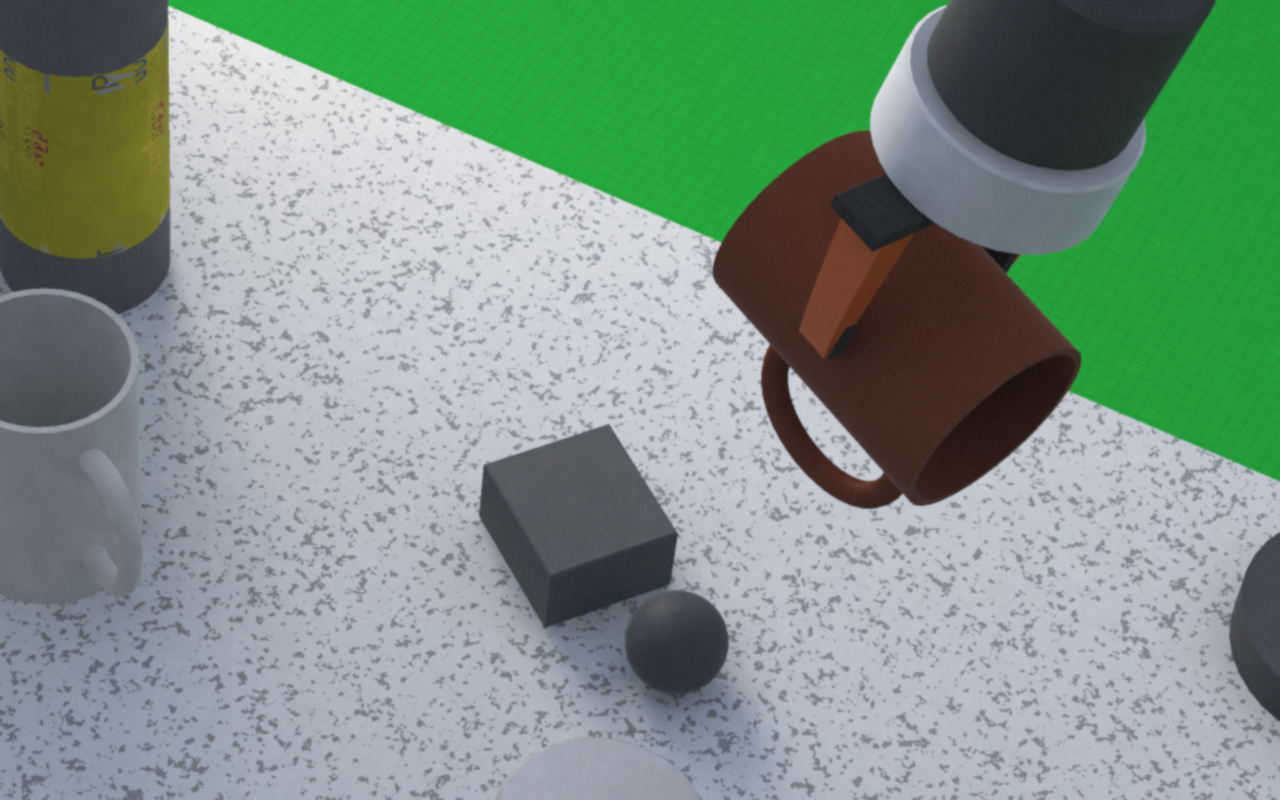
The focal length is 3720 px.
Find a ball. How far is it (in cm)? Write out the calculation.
Position in the image: (676, 642)
Edges: (677, 590), (677, 694)
Size in pixels = 694 − 590 = 104 px
Real size ≈ 4.2 cm
Depth = focal length × real size / size in pixels = 3720 × 4.2 / 104 = 150.2 cm
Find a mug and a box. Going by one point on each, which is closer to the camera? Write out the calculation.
Mug: pixel (898, 344), depth ≈ 124.0 cm
Box: pixel (577, 525), depth ≈ 154.4 cm
Comparison: 124.0 < 154.4
Closer: mug
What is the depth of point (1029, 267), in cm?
257.7
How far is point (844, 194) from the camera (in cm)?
118.9
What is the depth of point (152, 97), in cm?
156.3
